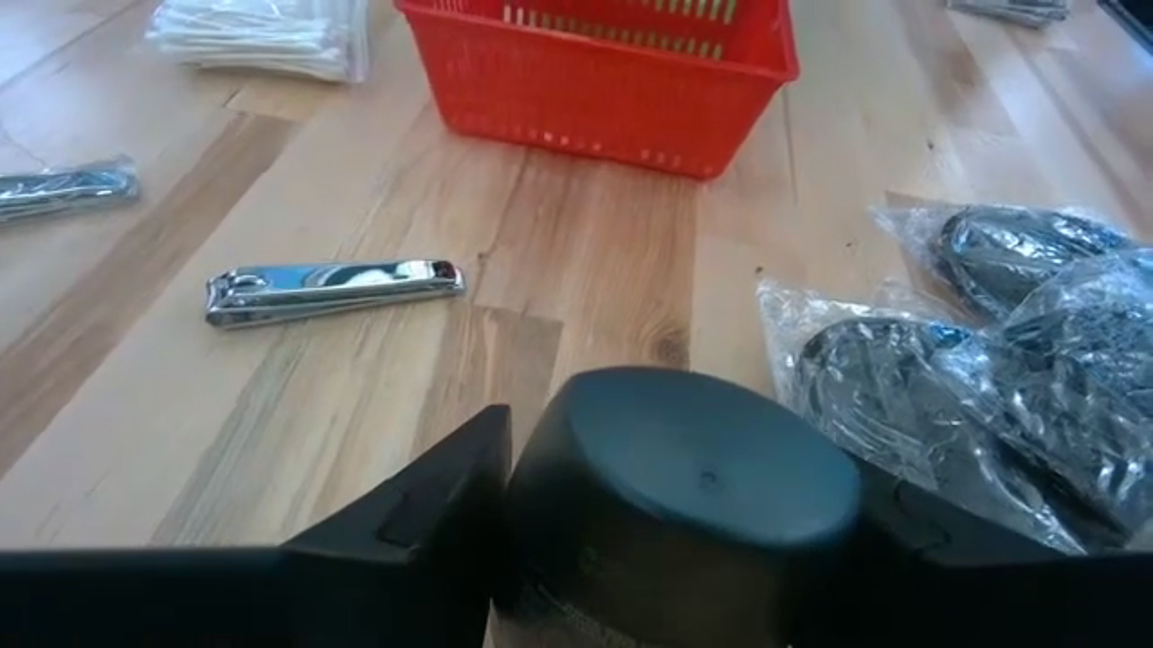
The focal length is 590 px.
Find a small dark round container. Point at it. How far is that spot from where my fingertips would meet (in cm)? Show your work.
Where the fingertips would meet: pixel (634, 431), depth ≈ 11.0 cm
Small dark round container: pixel (687, 494), depth ≈ 6.6 cm
Forward = object depth - fingertip depth = 6.6 - 11.0 = -4.4 cm
Right of the fingertips ≈ 0.2 cm
Down from the fingertips ≈ -0.1 cm
Total distance = √(forward² + right² + down²) = √((-4.4)² + 0.2² + (-0.1)²) = 4.4 cm
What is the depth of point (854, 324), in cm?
18.0
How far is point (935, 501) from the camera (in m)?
0.069
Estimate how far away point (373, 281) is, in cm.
19.1
